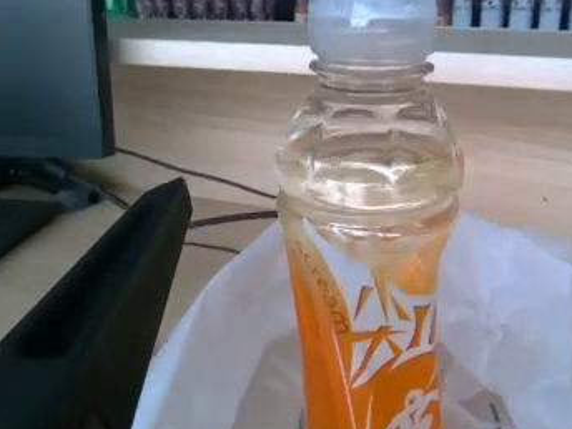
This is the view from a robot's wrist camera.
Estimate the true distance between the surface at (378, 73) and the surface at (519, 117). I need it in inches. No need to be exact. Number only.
12
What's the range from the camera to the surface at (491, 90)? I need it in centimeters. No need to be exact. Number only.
41
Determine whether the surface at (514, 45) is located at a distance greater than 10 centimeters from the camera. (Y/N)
Y
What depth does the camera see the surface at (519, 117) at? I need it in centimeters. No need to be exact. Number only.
41
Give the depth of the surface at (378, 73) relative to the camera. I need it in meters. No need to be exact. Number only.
0.16
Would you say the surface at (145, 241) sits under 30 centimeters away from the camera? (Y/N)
Y
